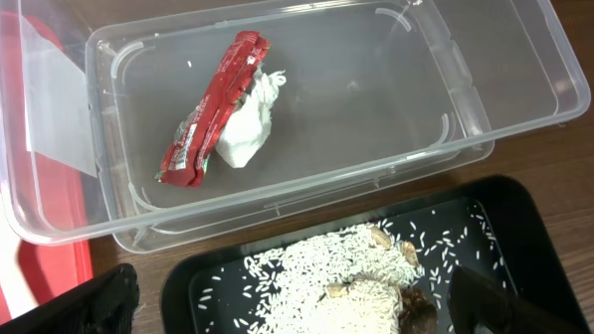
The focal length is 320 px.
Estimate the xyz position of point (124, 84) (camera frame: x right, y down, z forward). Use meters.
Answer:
(-0.138, -0.066, 0.254)

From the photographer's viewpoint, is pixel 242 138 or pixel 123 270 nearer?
pixel 123 270

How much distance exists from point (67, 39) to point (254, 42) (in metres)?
0.128

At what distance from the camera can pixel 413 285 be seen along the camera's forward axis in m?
0.247

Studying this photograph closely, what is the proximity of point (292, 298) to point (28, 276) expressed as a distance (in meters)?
0.176

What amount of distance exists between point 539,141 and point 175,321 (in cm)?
33.9

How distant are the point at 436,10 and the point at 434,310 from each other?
0.857 ft

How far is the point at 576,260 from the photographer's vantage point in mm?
273

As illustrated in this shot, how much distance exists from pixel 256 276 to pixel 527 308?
0.190m

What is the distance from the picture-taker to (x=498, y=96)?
0.253 meters

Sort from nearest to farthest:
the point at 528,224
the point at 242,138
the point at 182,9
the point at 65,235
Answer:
1. the point at 65,235
2. the point at 242,138
3. the point at 528,224
4. the point at 182,9

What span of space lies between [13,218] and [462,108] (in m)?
0.315

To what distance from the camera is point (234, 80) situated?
0.762ft

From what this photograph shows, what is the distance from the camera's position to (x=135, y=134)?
246mm

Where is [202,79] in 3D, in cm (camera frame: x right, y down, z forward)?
(-7.9, -7.3, 26.6)

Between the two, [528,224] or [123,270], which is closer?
[123,270]

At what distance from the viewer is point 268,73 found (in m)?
0.277

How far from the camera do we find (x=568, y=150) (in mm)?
300

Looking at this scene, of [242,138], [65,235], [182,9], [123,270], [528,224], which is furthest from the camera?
[182,9]

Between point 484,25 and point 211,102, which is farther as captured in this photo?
point 484,25

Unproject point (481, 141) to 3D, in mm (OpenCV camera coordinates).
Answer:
(100, -14, 176)

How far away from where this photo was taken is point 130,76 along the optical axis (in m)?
0.257

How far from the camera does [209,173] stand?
0.812 ft
